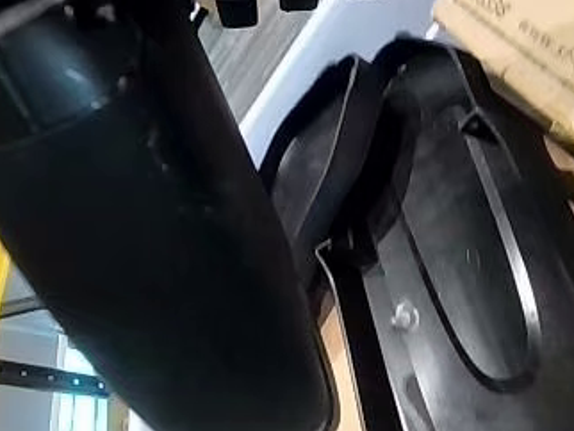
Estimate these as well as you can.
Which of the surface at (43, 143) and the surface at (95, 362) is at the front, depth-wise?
The surface at (43, 143) is closest.
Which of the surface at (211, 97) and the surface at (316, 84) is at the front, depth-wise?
The surface at (211, 97) is closest.
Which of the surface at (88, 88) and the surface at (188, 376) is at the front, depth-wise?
The surface at (88, 88) is closest.
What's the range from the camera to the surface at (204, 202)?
The depth is 7.0 cm.
